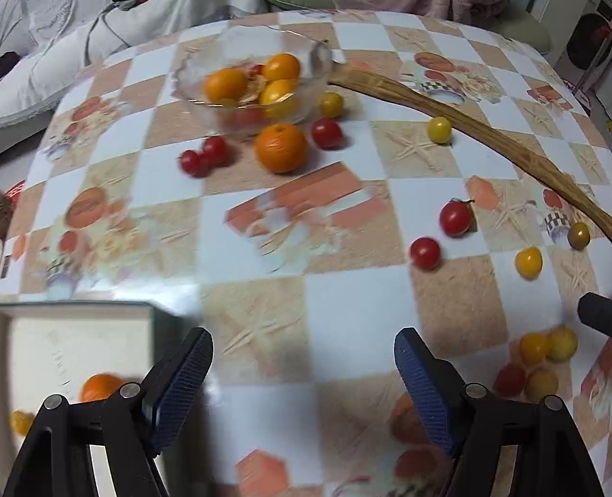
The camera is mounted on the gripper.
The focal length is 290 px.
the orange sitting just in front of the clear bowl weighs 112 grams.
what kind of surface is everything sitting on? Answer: It's a table covered with a checkered tan and white pattern with seashells and starfish on it.
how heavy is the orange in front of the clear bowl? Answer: 112 grams
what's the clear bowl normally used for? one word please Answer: holding
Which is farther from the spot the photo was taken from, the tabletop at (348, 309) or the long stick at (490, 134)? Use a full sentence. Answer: Depth comparison of the tabletop at (348, 309) and the long stick at (490, 134): the farther is the long stick.
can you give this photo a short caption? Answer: A robot gripper reaches over a checkered table scattered with small round fruits and tomatoes.
